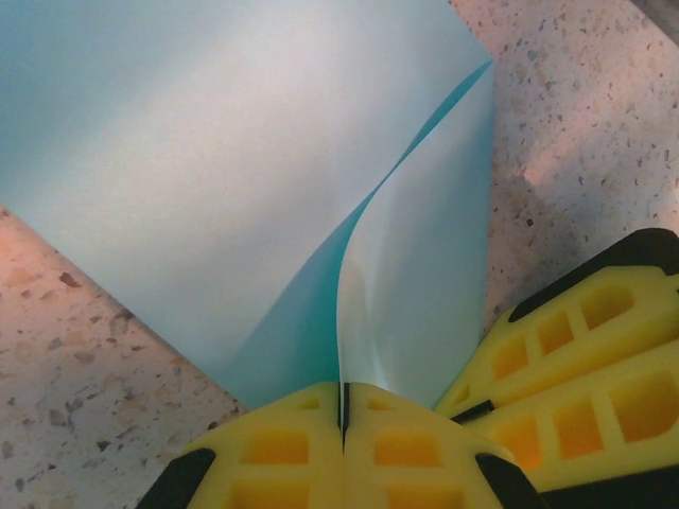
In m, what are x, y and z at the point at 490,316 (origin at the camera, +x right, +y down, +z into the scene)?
(0.040, 0.017, 0.110)

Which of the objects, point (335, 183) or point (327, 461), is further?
point (335, 183)

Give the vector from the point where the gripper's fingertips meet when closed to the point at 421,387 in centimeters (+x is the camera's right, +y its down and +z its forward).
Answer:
(1.9, -0.1, 0.9)

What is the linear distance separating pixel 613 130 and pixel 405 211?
7.5cm

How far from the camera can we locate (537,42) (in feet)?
0.361

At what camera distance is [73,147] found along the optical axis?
7.5 centimetres

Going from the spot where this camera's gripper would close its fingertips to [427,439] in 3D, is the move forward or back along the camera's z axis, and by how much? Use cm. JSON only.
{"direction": "back", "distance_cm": 2.4}

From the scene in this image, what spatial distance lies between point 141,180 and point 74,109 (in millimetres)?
17

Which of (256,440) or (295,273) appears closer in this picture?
(256,440)

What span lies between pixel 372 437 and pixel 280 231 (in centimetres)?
4.5

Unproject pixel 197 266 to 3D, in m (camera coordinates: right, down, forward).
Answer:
(-0.029, 0.003, 0.084)

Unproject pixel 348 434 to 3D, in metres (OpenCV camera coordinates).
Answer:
(0.001, 0.030, 0.068)

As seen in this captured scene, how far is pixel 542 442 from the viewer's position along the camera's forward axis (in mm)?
72

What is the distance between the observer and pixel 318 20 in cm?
9.0

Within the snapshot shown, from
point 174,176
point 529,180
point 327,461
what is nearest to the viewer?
point 327,461

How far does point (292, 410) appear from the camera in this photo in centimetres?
7.6

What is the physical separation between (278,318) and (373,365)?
0.083 ft

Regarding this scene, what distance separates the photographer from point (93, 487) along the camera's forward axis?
8.0 centimetres

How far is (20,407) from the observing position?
75mm

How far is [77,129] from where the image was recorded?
7.5cm

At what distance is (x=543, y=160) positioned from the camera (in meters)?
0.113

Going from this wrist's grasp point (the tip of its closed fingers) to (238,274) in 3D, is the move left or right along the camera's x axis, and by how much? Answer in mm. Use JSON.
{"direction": "left", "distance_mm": 23}

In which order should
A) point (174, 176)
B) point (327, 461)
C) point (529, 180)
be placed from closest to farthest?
point (327, 461) → point (174, 176) → point (529, 180)

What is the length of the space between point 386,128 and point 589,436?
2.87 inches

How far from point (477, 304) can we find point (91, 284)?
8.8 cm

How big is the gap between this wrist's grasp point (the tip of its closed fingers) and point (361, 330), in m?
0.017
